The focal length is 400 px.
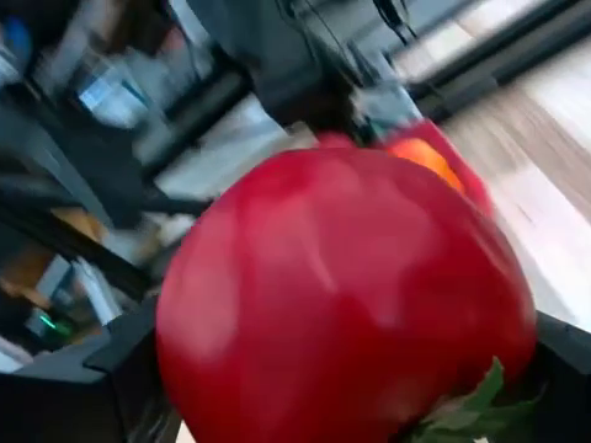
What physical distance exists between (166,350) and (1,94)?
0.15m

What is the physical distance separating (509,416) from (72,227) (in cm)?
53.5

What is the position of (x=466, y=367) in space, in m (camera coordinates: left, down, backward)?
(-0.026, 0.022, -0.061)

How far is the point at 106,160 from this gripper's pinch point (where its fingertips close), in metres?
0.10

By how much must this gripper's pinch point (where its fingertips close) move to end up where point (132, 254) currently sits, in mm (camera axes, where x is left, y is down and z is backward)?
(246, 28, -464)

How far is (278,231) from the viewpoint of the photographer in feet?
0.21

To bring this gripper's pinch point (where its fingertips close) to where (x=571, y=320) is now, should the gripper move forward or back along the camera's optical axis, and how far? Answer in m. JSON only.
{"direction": "forward", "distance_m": 0.154}

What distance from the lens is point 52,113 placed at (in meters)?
0.16

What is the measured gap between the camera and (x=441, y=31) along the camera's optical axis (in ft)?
1.76

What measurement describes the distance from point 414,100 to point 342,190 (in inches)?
17.56

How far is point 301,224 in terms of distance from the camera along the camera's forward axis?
63mm

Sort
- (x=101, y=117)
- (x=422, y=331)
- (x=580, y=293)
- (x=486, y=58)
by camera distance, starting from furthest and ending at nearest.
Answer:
1. (x=486, y=58)
2. (x=580, y=293)
3. (x=101, y=117)
4. (x=422, y=331)

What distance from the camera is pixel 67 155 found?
0.15 metres

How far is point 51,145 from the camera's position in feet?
0.50

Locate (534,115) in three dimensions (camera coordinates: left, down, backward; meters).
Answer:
(-0.222, -0.099, -0.375)

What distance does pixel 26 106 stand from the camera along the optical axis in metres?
0.15

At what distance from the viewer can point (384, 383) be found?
5.7 cm

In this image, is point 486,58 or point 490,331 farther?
point 486,58

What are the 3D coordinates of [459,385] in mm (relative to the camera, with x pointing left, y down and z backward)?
(-25, 25, -61)

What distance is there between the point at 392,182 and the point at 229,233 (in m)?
0.03

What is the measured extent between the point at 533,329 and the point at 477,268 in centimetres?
1.7

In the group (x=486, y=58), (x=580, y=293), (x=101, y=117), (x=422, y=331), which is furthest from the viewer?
(x=486, y=58)

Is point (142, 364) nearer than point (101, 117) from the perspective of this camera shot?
Yes

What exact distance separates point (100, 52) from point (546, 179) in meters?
0.34

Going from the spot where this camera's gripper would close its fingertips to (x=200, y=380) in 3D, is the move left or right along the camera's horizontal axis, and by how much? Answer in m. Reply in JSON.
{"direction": "left", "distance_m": 0.022}

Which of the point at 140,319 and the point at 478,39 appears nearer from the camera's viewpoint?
the point at 140,319

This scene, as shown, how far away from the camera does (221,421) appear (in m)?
0.06
